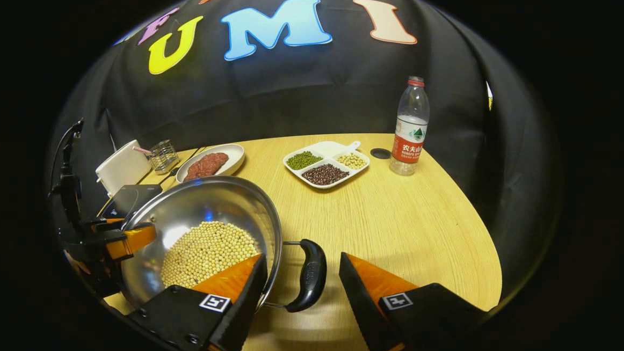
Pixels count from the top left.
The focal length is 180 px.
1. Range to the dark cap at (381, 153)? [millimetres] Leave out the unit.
416
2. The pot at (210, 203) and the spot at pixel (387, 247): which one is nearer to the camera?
spot at pixel (387, 247)
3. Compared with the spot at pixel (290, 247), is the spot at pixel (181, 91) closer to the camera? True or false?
false
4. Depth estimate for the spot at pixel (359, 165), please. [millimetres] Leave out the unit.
357
